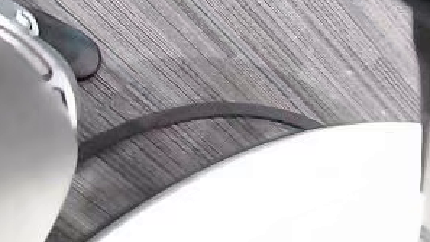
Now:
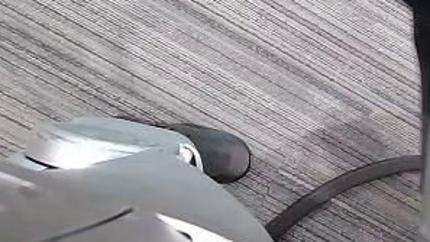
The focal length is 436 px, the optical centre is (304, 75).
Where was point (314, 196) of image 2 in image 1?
[156, 118]
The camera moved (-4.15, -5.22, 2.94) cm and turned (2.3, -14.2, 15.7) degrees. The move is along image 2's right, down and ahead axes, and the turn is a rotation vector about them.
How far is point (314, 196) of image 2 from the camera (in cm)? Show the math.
In image 1: (156, 118)
Lens distortion: small
Without the rotation = (156, 118) rotated by (-2.3, 14.2, -15.7) degrees = (286, 156)
Shift in y = 156 - 196 = -40 px
Pixels from centre = 156 - 75 = 81 px
Depth = (focal length * move down - pixels from centre * move ahead) / shift = (436 * (-5.22) - 81 * 2.94) / (-40) = (-2275.92 - 238.14) / (-40) = -2514.06 / (-40) = 62.9 cm
